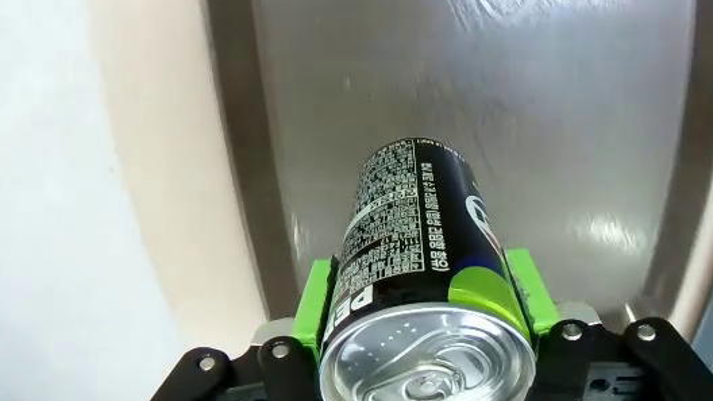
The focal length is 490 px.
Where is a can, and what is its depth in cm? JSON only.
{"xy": [428, 355], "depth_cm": 10.0}
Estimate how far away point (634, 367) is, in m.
0.091
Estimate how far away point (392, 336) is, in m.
0.099
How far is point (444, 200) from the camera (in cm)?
14.4
